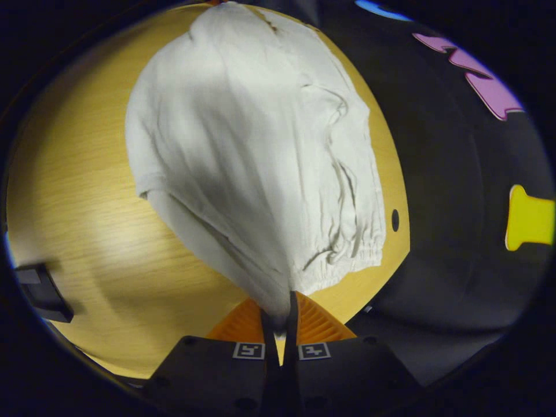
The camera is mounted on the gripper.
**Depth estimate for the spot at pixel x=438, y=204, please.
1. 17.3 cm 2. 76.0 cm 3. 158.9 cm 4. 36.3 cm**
4

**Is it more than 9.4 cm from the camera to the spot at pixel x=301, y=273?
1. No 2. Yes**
2

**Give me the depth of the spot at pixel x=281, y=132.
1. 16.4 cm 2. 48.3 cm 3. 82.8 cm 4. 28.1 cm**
1

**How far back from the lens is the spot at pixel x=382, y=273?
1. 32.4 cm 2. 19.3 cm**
1

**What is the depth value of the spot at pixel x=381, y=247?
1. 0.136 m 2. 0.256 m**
2

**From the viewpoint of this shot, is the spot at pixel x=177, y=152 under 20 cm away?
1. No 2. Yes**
2

